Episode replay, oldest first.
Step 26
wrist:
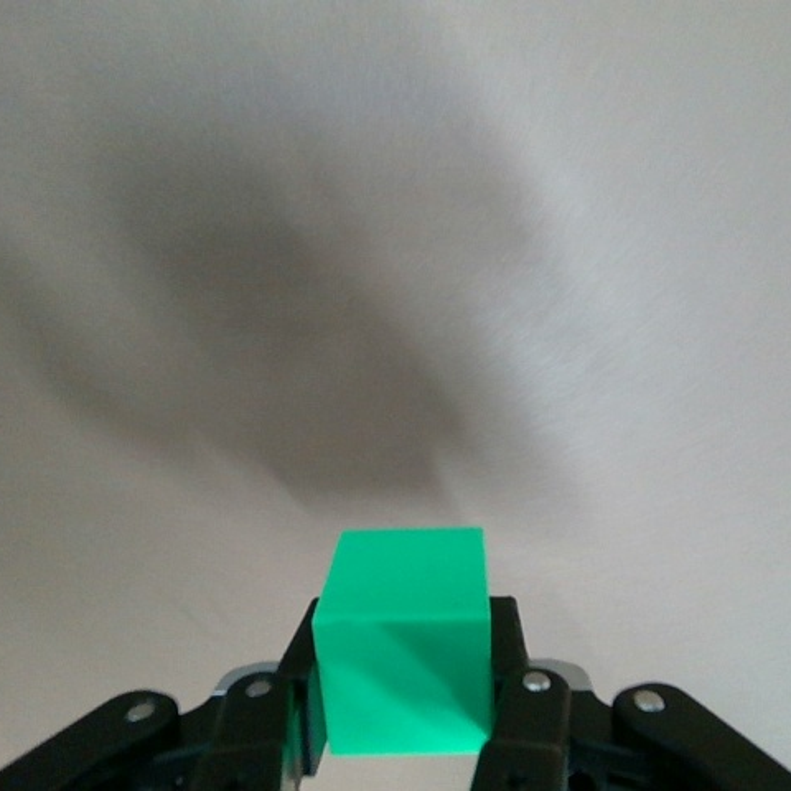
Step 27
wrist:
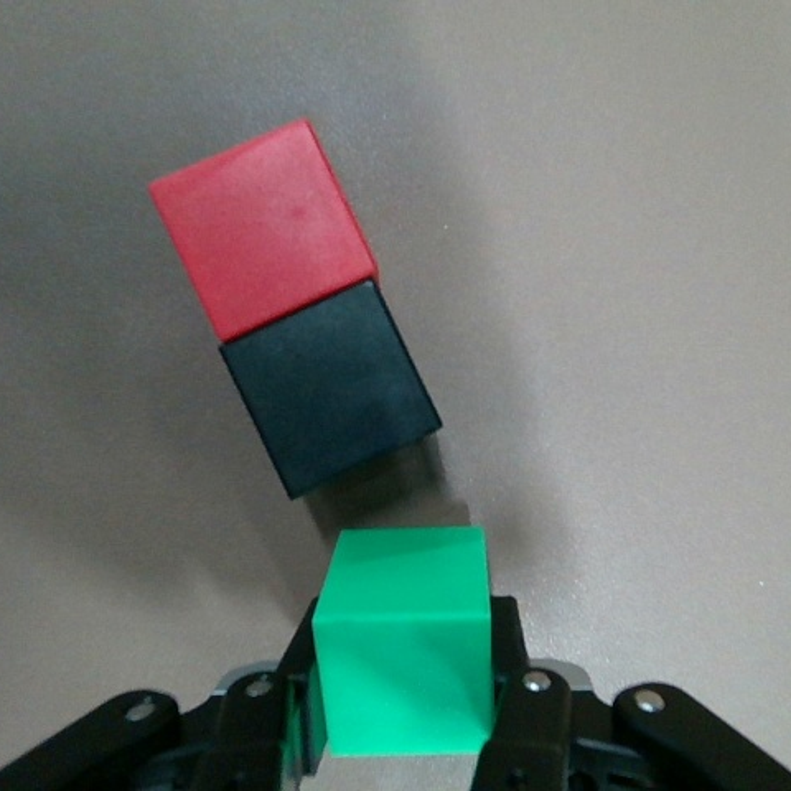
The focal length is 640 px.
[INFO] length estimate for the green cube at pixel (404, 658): 4.9 cm
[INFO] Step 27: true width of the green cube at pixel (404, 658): 3.4 cm
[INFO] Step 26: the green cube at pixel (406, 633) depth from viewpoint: 12.6 cm
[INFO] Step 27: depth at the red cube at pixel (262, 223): 12.4 cm
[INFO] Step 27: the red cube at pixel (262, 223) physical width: 3.4 cm
